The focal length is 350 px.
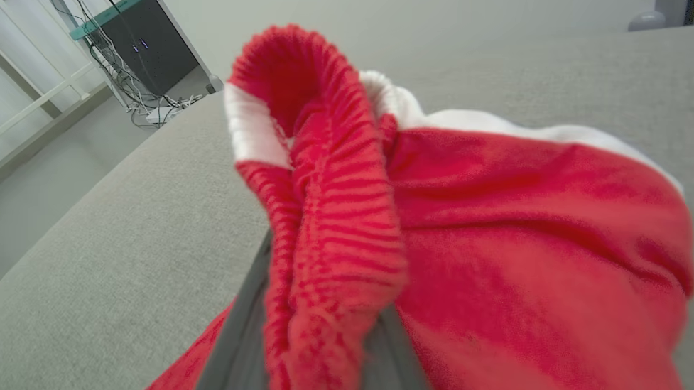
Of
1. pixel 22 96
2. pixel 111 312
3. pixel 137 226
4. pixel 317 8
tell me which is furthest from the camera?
pixel 22 96

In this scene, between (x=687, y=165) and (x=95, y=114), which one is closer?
(x=687, y=165)

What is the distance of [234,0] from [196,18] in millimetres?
158

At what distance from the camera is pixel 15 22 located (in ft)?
5.335

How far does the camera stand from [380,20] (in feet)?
2.031

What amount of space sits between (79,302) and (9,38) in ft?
7.652

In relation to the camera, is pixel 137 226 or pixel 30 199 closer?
pixel 137 226

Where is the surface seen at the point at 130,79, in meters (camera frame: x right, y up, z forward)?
(-0.989, 0.527, 1.494)

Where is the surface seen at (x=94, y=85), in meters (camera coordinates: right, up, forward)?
(-1.546, 0.672, 1.980)

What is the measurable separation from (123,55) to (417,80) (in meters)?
1.543

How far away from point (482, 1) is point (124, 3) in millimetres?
1423

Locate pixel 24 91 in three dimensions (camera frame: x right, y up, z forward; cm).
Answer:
(-181.8, 58.0, 176.5)

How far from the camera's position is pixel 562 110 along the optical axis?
21.9 centimetres

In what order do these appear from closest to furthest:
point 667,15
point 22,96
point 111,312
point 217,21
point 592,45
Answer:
point 111,312 → point 592,45 → point 667,15 → point 217,21 → point 22,96

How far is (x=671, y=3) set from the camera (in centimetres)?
43.2

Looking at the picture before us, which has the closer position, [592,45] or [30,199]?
[592,45]

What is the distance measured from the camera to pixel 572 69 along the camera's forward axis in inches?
9.85

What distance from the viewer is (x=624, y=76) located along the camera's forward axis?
226 mm

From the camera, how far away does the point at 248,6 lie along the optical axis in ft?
2.364

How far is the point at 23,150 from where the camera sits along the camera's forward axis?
68.07 inches

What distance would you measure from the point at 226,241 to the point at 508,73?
0.248 meters

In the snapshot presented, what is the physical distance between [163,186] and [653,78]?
396mm

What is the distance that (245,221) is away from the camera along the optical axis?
24.7 centimetres
